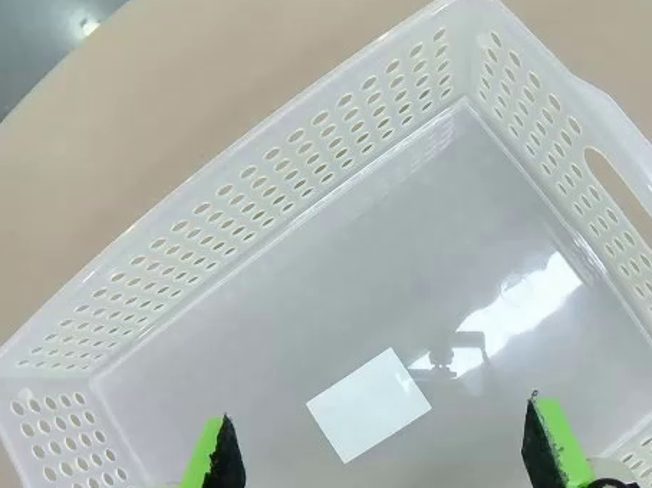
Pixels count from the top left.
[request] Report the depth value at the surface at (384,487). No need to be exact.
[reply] 23 centimetres
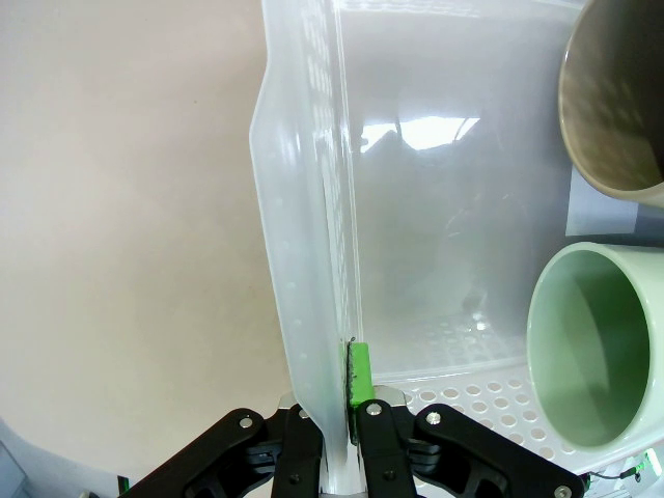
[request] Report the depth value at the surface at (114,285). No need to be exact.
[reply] 20 centimetres
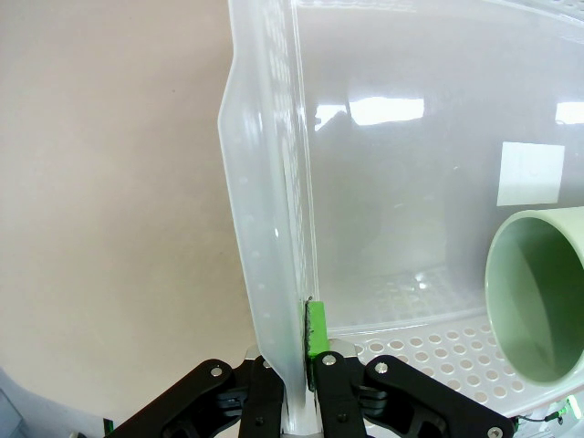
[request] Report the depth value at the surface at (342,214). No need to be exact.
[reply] 17 centimetres
